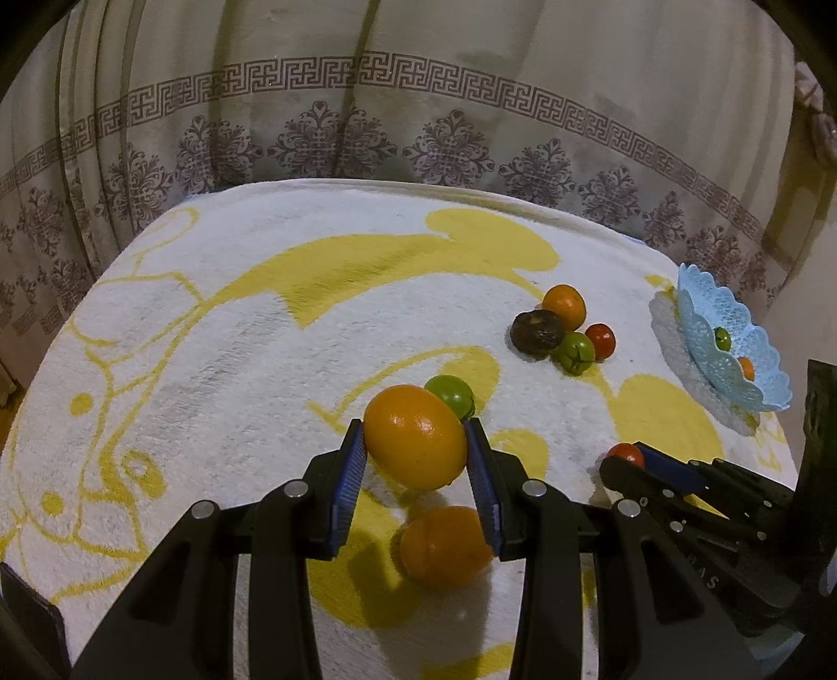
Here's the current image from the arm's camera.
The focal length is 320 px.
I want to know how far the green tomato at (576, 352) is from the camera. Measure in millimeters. Roughly 205 millimeters
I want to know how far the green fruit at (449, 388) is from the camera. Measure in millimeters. Roughly 165 millimeters
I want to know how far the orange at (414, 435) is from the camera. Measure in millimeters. Roughly 105 millimeters
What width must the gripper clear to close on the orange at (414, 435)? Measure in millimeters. Roughly 42 millimeters
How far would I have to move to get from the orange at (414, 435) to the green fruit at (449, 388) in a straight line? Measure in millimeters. Roughly 62 millimeters
